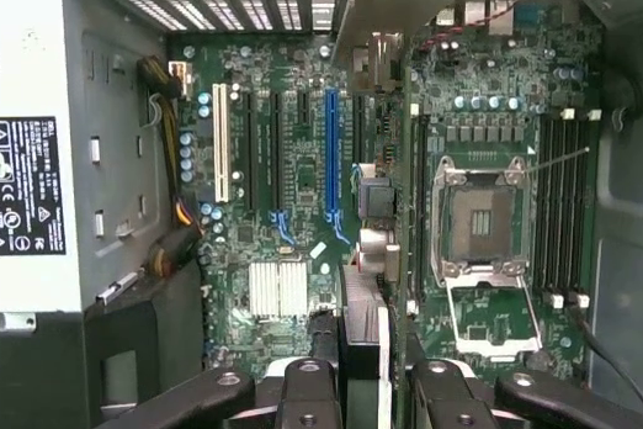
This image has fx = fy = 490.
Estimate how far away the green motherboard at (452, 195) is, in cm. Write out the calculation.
Physical span ≈ 30.4 cm
Edge pixels: (199, 211), (593, 187)
Apparent span = √((593 − 199)² + (211 − 187)²) = 395 px
Distance from the camera = focal length × physical span ÷ apparent span = 490 × 30.4 ÷ 395 = 37.7 cm
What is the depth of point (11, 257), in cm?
22.5
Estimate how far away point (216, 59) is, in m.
0.36
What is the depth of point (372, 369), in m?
0.12
